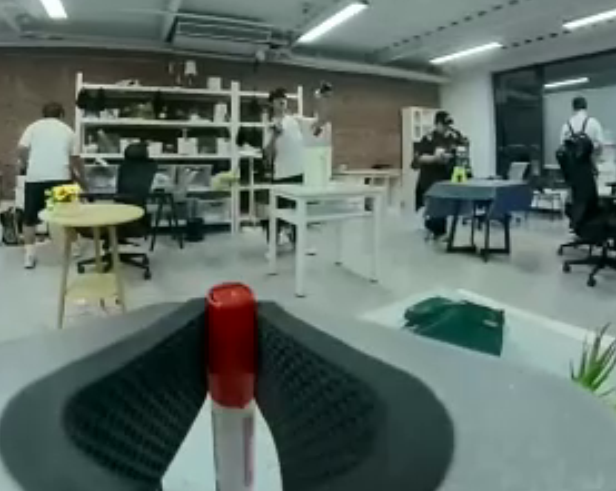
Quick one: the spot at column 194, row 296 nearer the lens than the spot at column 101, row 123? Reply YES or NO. YES
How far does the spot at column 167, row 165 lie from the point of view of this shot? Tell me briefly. Looks like 3.7 m.
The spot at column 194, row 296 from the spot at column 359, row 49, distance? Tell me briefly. approx 4.4 m
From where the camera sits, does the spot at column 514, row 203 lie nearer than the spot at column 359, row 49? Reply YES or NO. YES
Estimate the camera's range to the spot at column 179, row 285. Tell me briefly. 2.6 m from the camera.
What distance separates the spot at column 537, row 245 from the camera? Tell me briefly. Estimated at 3.6 m.
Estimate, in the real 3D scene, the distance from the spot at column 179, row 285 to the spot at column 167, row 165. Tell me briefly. It's about 1.9 m.
